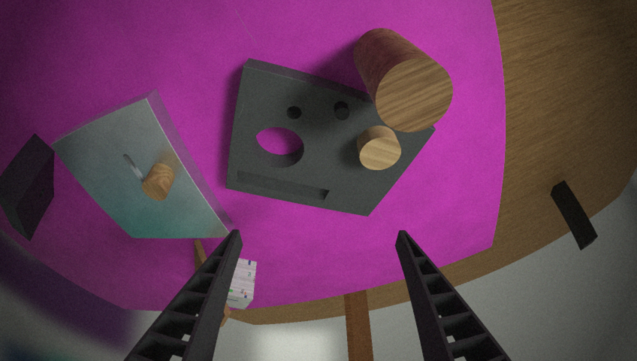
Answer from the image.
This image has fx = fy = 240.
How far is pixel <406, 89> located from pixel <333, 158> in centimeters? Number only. 10
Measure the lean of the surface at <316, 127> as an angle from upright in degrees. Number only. 90
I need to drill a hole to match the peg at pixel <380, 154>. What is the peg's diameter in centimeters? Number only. 3
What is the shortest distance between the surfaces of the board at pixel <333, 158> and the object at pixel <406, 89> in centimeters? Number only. 1
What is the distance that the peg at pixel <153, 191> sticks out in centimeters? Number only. 2
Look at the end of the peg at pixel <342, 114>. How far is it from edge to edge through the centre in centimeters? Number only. 1
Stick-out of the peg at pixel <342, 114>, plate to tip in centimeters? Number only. 1
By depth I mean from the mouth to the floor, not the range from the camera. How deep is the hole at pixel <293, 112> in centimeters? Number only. 1
